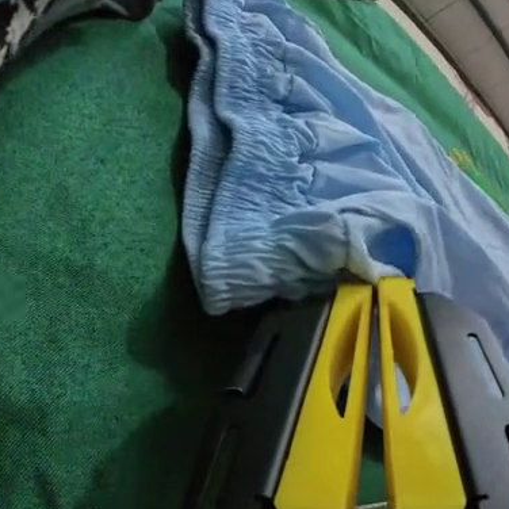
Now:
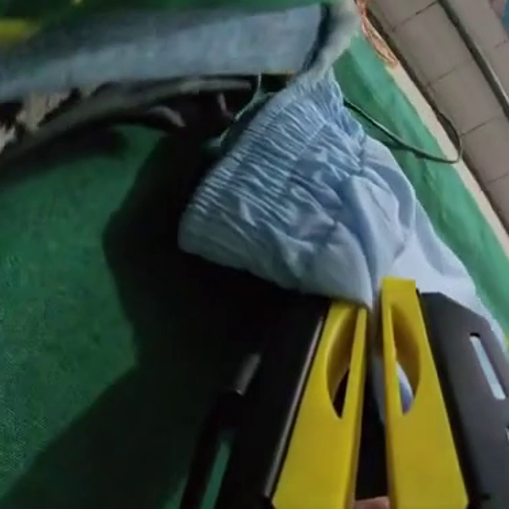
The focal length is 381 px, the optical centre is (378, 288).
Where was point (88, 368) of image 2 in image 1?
[101, 186]
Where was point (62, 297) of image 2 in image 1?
[70, 144]
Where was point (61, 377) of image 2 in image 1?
[83, 194]
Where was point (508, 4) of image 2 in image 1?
out of view
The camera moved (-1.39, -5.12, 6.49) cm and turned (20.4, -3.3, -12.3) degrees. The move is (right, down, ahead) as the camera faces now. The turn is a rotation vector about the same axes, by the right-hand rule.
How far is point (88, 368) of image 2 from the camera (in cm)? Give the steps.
Same point in image 1: (101, 186)
Lens distortion: too large to triangulate
Estimated depth ≈ 12.3 cm
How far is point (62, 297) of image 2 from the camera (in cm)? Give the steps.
Same point in image 1: (70, 144)
Lens distortion: too large to triangulate
Estimated depth ≈ 12.2 cm
